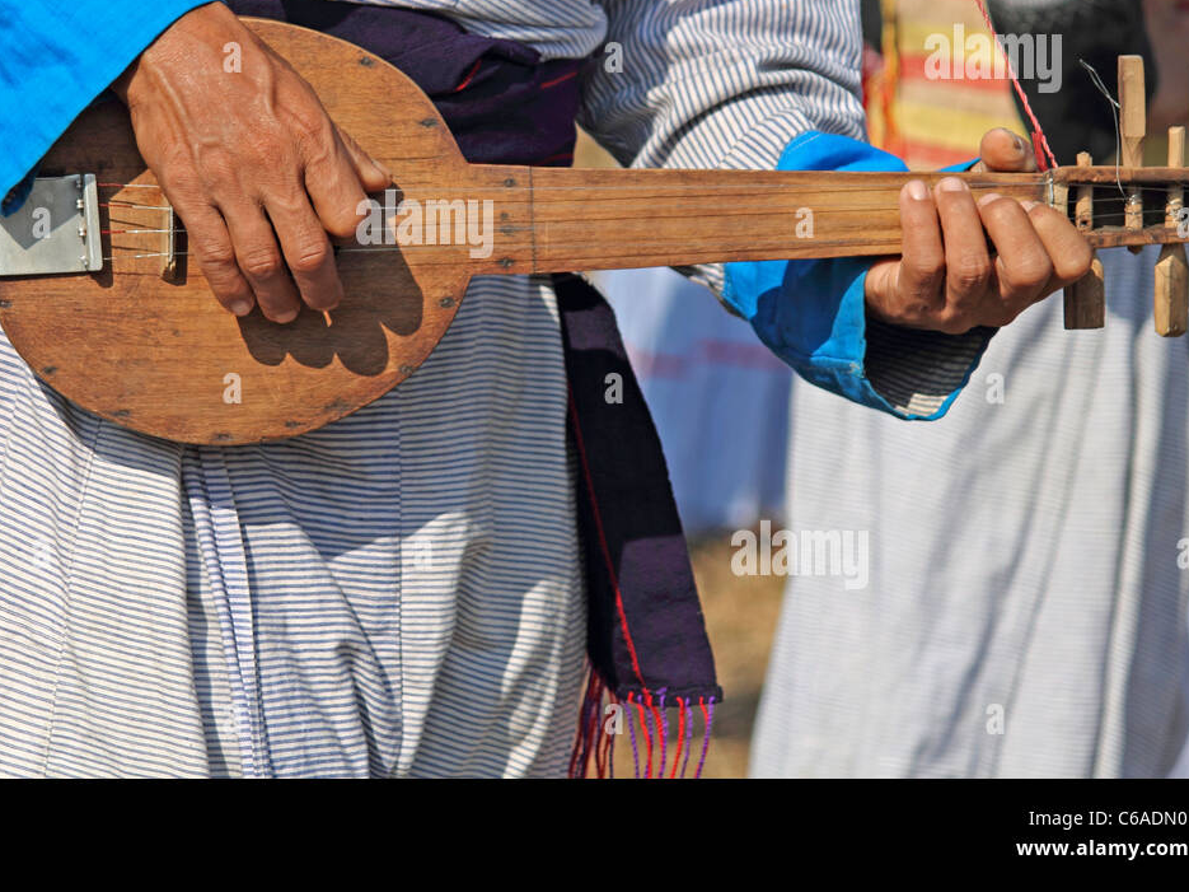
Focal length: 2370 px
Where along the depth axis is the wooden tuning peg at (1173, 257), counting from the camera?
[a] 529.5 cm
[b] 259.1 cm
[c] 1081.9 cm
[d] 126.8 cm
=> [d] 126.8 cm
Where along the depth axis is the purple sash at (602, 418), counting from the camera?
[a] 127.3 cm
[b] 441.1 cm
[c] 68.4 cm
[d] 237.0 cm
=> [a] 127.3 cm
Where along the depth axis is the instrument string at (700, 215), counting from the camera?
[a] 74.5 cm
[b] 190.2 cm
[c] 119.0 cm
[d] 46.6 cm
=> [c] 119.0 cm
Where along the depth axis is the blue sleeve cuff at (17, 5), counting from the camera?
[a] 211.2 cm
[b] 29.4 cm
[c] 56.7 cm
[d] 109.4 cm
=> [d] 109.4 cm
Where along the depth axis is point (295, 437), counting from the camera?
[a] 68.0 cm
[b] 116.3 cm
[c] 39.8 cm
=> [b] 116.3 cm
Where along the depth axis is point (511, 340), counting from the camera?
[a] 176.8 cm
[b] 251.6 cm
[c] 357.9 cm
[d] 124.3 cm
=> [d] 124.3 cm
